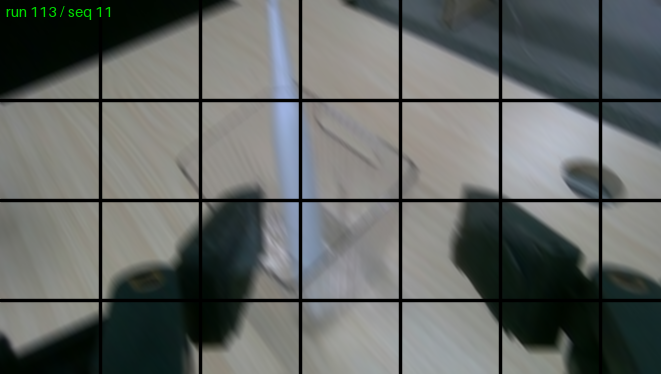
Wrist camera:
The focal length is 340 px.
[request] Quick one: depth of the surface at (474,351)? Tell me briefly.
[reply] Somewhere near 22.6 centimeters.
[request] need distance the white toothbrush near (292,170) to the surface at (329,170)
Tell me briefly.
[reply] ~4.6 centimeters
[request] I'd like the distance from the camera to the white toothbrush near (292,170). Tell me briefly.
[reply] Estimated at 21.1 centimeters.
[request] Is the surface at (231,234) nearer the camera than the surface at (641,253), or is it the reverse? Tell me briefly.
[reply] The surface at (231,234) sits closer.
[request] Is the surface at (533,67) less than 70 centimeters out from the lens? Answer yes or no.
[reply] no
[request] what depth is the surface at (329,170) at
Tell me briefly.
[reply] 25.0 centimeters or so.
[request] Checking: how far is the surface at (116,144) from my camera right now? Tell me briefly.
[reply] That's 36.4 centimeters.
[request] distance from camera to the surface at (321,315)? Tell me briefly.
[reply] I'd say 21.8 centimeters.
